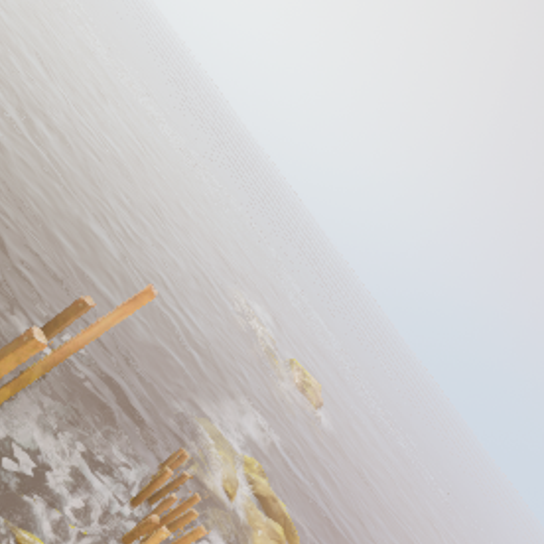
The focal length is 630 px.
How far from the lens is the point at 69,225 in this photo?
3195 cm

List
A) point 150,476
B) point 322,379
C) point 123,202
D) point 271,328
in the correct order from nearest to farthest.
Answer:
point 150,476 < point 123,202 < point 271,328 < point 322,379

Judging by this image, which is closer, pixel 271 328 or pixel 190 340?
pixel 190 340

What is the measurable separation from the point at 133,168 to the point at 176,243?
878 centimetres

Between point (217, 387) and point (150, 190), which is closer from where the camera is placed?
point (217, 387)

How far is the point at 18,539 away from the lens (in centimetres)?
1401

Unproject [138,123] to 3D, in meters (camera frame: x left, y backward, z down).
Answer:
(14.97, -72.93, -17.06)

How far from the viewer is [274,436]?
3889cm

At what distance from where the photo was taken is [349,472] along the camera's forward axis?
5052 cm

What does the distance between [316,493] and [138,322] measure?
52.8 feet

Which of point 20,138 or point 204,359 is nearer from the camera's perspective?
point 20,138

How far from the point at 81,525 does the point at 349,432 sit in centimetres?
4693

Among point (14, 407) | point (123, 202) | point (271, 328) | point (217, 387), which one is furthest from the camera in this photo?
point (271, 328)

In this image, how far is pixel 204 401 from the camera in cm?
3219

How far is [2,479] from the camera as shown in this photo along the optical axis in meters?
16.2

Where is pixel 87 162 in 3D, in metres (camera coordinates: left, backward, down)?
(12.07, -42.55, -7.28)

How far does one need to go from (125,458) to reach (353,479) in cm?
3192

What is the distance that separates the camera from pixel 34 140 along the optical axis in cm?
3578

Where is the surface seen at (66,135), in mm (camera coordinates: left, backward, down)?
(13409, -42323, -9047)

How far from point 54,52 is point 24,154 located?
1112 inches

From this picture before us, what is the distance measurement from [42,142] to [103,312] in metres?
13.6

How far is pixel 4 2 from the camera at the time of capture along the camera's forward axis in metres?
52.4

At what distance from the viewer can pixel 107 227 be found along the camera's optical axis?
3703 centimetres
